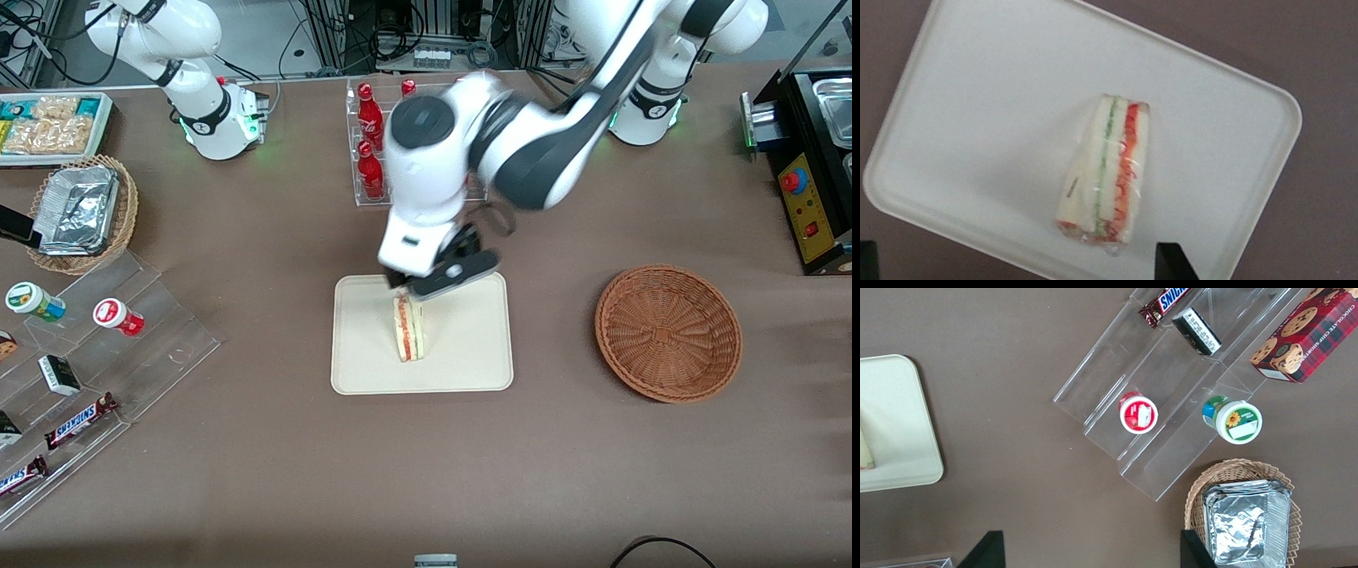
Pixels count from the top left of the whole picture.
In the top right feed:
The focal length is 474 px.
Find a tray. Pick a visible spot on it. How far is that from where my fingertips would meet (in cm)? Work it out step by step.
Where the fingertips would meet: at (1020, 248), depth ≈ 16.3 cm
Tray: at (990, 103), depth ≈ 46.1 cm
Forward = object depth - fingertip depth = 46.1 - 16.3 = 29.8 cm
Right of the fingertips ≈ -5.1 cm
Down from the fingertips ≈ -4.6 cm
Straight-line distance = √(forward² + right² + down²) = √(29.8² + (-5.1)² + (-4.6)²) = 30.6 cm
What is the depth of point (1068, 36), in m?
0.456
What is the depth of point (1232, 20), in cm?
45.8
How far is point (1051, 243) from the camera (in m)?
0.473
